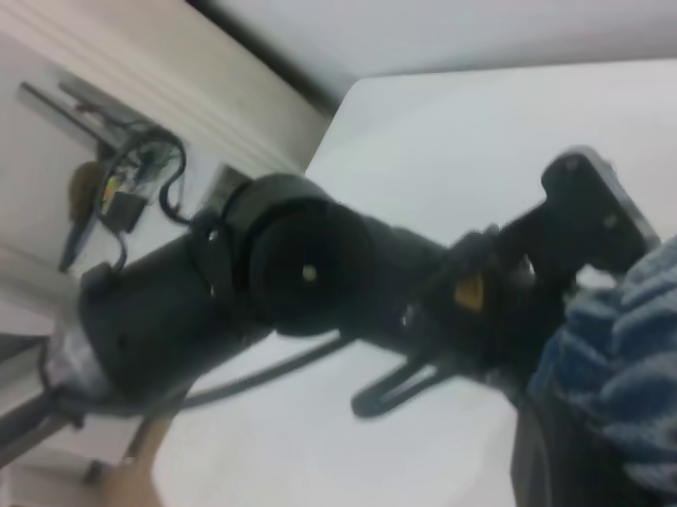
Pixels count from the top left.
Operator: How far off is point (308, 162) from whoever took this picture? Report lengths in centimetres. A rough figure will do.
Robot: 97 cm
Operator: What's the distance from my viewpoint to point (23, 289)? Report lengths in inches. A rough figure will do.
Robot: 96 in
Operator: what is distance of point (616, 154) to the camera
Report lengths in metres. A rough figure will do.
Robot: 0.49 m
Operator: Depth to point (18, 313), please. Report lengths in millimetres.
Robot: 2348 mm
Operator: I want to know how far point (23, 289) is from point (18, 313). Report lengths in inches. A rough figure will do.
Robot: 5 in
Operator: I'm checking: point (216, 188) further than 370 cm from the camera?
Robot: nope
